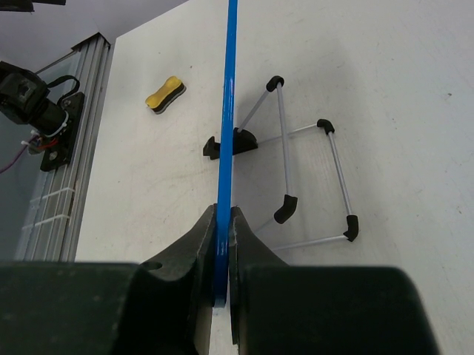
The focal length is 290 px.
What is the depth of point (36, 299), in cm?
3.3
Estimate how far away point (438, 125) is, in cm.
31.3
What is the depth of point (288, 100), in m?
0.41
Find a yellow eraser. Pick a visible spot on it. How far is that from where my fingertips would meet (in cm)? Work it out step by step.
Where the fingertips would meet: pixel (224, 214), depth ≈ 14.9 cm
Yellow eraser: pixel (173, 88), depth ≈ 50.4 cm
Ahead = object depth − fingertip depth = 50.4 − 14.9 = 35.5 cm
Right of the fingertips ≈ -10.4 cm
Down from the fingertips ≈ -17.9 cm
Straight-line distance = √(ahead² + right² + down²) = √(35.5² + (-10.4)² + (-17.9)²) = 41.1 cm
